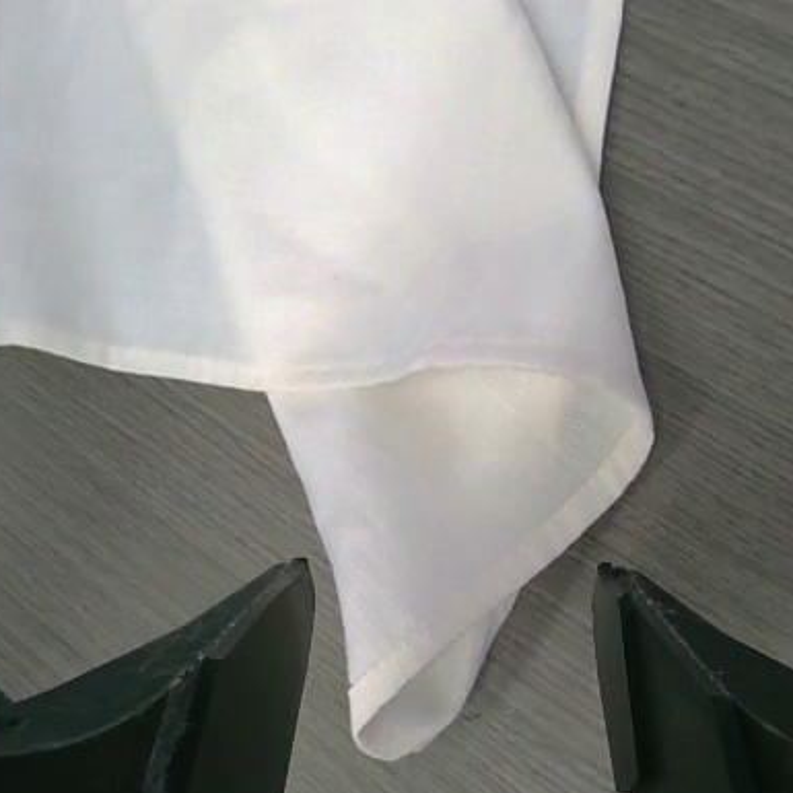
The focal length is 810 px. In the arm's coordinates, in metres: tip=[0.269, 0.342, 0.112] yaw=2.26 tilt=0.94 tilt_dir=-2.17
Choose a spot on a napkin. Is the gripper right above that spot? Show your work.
Napkin: at (330, 207)
Spot straight below the gripper: (570, 559)
Error right in the image ≈ -0.076 m
Error up in the image ≈ 0.109 m
Image right, in the arm's axes = (cos(yaw), sin(yaw)) = (cos(2.26), sin(2.26)) = (-0.636, 0.772)
Image up, in the arm's axes = (-sin(yaw), cos(yaw)) = (-0.772, -0.636)
Move = error right × image right + error up × image up = -0.076 × (-0.636, 0.772) + 0.109 × (-0.772, -0.636) = (-0.036, -0.128) m
Goal = tip + move = (0.269, 0.342) + (-0.036, -0.128) = (0.233, 0.214) m
Distance to move = √((-0.036)² + (-0.128)²) = 0.133 m
Lined up (within 0.02 m)? 0.133 ≥ 0.02, so no
